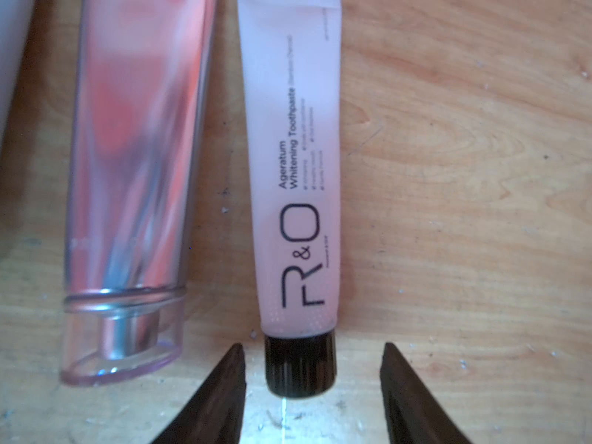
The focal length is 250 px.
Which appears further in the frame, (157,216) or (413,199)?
(413,199)

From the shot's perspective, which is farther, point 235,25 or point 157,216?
point 235,25

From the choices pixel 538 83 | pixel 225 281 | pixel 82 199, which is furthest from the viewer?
pixel 538 83

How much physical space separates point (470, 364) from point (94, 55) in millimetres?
210

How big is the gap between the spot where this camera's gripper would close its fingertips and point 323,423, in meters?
0.042

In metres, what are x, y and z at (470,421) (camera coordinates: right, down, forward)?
(0.089, 0.095, 0.123)

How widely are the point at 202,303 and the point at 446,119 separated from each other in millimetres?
147

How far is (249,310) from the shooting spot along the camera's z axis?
11.2 cm

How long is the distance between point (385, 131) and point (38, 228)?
0.505 ft

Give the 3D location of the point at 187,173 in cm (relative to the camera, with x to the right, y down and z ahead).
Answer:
(-4.2, -1.8, 9.8)

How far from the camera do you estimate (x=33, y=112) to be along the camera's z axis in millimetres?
105

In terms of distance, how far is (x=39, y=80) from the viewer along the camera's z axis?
105 millimetres

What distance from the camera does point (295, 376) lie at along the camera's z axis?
9.0 centimetres

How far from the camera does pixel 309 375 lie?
0.091 meters

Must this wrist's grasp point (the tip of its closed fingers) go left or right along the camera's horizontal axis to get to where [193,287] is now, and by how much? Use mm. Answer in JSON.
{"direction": "left", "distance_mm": 49}

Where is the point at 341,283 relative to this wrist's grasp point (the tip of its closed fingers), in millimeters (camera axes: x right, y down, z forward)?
(16, -21, 21)

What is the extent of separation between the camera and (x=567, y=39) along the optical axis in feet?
0.454

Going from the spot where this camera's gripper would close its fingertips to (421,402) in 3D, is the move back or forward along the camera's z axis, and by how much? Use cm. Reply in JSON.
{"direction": "back", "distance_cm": 3.0}

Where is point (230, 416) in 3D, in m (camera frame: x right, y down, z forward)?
(-0.022, 0.062, 0.087)

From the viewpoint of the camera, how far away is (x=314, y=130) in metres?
0.101

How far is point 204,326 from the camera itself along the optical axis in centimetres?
11.0

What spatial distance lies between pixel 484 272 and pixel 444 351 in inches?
1.74

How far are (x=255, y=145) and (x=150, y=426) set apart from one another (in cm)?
11.5

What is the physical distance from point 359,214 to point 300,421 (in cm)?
9.2

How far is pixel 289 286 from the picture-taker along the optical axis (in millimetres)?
91

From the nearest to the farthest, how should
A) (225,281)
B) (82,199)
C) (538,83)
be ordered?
(82,199) < (225,281) < (538,83)

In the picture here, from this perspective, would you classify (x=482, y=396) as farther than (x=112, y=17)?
Yes
